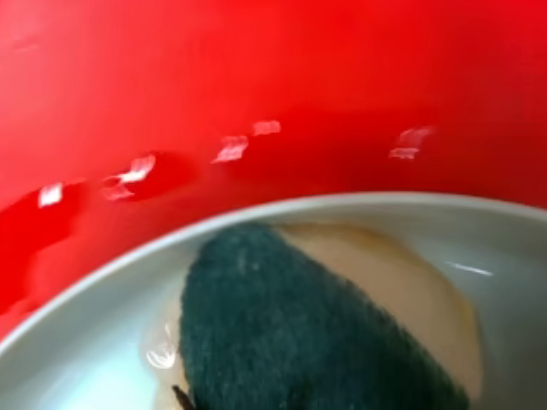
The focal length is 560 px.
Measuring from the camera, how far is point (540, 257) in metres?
0.100

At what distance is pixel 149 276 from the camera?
0.332ft

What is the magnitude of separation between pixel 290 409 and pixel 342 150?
0.155 feet

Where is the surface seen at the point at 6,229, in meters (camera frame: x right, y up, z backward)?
(-0.051, -0.005, -0.104)

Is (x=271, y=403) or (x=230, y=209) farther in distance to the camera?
(x=230, y=209)

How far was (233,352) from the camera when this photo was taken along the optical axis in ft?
0.277

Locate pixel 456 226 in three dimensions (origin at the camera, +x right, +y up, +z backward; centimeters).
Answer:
(3.1, -0.4, -9.8)

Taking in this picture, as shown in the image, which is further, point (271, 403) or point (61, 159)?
point (61, 159)

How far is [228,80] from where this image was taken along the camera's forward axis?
0.340 ft

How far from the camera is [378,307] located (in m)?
0.097

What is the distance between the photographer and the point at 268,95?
0.104m

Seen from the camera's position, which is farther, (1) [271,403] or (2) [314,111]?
(2) [314,111]

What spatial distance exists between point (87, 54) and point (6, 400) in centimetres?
6.9

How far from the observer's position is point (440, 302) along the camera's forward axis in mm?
101

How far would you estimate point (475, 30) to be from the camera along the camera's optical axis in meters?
0.104

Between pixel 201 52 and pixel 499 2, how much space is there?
54 mm

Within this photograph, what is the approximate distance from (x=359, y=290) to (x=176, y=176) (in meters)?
0.039

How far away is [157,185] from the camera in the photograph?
105 millimetres

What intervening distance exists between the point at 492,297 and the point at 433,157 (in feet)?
0.090

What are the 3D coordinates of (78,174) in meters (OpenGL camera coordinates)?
(-0.037, 0.006, -0.104)

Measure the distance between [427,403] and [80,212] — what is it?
0.073 m
